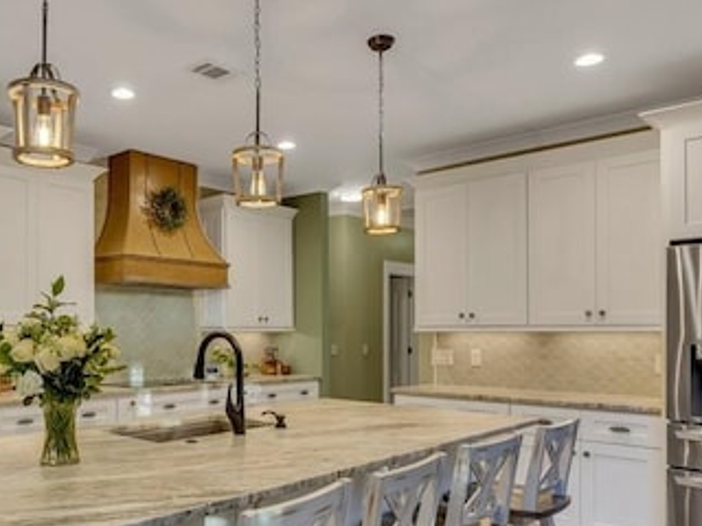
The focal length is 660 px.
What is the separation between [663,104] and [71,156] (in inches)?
146

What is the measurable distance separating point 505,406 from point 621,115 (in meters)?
1.97

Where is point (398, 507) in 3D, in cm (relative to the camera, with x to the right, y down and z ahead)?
(13, 70, 191)

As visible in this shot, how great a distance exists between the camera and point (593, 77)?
3.98m

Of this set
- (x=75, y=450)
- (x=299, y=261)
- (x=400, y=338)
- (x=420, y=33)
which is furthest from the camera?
(x=400, y=338)

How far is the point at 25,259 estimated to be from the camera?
405 cm

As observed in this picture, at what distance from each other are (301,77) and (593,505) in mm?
3041

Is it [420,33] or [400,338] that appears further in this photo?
[400,338]

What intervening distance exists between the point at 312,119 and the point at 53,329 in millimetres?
2862

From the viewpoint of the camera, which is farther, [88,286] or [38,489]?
[88,286]

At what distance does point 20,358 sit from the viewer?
67.1 inches

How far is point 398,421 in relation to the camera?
2.94 meters

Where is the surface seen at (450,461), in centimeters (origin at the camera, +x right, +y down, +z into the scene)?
(37, 78, 266)

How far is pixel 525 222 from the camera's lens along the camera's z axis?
4927 mm

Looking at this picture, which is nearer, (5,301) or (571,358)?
(5,301)

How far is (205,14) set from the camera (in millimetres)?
2881

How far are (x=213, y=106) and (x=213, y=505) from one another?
3017 mm

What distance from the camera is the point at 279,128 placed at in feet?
14.7

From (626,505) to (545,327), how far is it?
4.02 feet

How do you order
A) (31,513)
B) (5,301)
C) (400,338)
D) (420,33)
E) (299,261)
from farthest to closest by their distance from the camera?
1. (400,338)
2. (299,261)
3. (5,301)
4. (420,33)
5. (31,513)

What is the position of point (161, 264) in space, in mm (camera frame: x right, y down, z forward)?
(-1441, 7, 4854)

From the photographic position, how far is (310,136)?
4.73 meters

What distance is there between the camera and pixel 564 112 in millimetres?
4560
